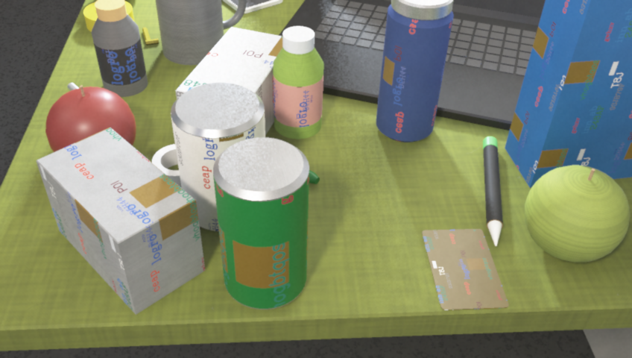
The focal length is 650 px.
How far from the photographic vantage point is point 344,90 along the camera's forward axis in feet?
2.348

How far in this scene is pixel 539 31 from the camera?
571mm

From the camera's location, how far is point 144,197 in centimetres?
47.7

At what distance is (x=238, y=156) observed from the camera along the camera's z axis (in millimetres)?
448

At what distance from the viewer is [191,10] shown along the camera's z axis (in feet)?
2.369

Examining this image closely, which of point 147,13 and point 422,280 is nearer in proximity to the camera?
point 422,280

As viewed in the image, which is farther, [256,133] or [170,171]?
[170,171]

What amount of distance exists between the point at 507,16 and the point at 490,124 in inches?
9.15

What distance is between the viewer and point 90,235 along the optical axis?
1.596 ft

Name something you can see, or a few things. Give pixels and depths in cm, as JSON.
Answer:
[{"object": "marker", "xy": [493, 188], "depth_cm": 59.4}]

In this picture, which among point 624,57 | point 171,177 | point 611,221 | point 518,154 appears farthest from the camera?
point 518,154

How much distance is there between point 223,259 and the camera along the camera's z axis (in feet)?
1.593

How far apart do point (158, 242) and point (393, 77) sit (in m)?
0.277

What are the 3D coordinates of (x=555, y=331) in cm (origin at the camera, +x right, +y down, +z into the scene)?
(52.4, 33.3, 141.9)

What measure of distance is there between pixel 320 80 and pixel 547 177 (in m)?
0.231

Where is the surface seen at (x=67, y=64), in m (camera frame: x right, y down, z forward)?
(-0.291, -0.134, 0.761)

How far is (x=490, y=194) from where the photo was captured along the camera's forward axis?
0.589 m

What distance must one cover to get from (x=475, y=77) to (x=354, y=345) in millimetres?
798
